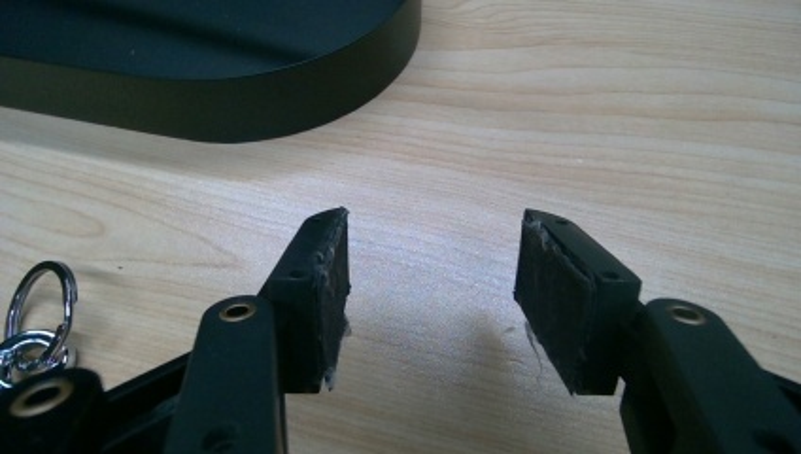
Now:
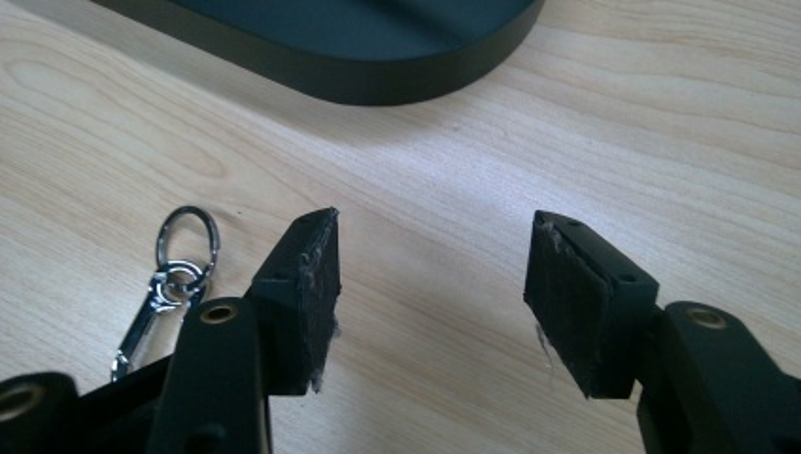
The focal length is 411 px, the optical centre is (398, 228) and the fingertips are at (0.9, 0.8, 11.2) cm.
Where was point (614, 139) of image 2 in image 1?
[517, 124]
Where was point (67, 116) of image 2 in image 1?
out of view
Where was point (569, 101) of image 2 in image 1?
[464, 102]
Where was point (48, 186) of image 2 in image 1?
out of view
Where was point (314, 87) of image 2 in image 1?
[201, 129]
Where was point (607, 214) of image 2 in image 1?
[532, 191]
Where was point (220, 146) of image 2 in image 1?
[98, 205]
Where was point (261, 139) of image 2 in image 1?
[148, 189]
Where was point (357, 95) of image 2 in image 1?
[248, 126]
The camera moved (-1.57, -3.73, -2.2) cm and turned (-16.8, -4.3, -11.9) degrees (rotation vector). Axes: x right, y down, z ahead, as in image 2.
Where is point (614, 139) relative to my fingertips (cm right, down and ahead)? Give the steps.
In image 1: (517, 124)
Lens distortion: small
Corrected for the turn = (517, 124) rotated by (16.8, 4.3, 11.9) degrees = (604, 13)
Disparity in y = 13 - 139 = -126 px
Pixels from centre = 13 - 228 = -215 px
Depth = (focal length × move down - pixels from centre × move ahead) / disparity = (411 × (-3.73) - (-215) × (-2.2)) / (-126) = (-1533.03 - 473) / (-126) = -2006.03 / (-126) = 15.9 cm
Right of the camera = (x - centre x) × depth / focal length = (614 - 398) × 15.9 / 411 = 8.4 cm
Down from the camera = (y - centre y) × depth / focal length = (139 - 228) × 15.9 / 411 = -3.4 cm
Offset = (right, down, depth) - fingertips = (8.4, -3.4, 15.9) - (0.9, 0.8, 11.2) = (7.5, -4.2, 4.7) cm
Between the fingers? no
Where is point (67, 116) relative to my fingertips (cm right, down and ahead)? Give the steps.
In image 1: out of view, so can't triangulate
Depth by eye ≈ 16.1 cm
Right of the camera = (x - centre x) × depth / focal length = (67 - 398) × 16.1 / 411 = -13.0 cm
Down from the camera = (y - centre y) × depth / focal length = (116 - 228) × 16.1 / 411 = -4.4 cm
Offset = (right, down, depth) - fingertips = (-13.0, -4.4, 16.1) - (0.9, 0.8, 11.2) = (-13.9, -5.2, 4.9) cm
Between the fingers? no
